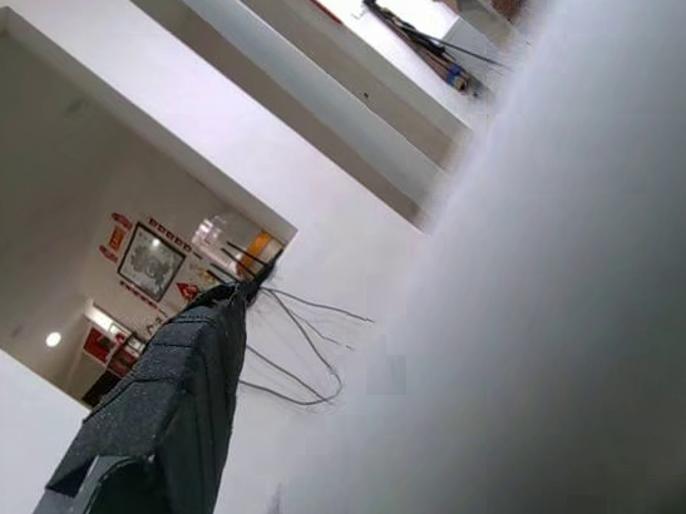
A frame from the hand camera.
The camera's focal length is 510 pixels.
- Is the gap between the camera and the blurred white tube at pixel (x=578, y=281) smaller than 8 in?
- Yes
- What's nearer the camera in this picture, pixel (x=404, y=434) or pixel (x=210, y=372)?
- Pixel (x=210, y=372)
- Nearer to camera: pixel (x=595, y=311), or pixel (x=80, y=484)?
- Pixel (x=80, y=484)
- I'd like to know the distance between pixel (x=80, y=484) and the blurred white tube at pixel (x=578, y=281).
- 3 in
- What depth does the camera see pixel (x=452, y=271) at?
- 5 in
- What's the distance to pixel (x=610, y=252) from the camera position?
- 3 in
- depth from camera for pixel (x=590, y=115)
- 3 in
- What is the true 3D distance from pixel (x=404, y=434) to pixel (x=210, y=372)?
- 2 in
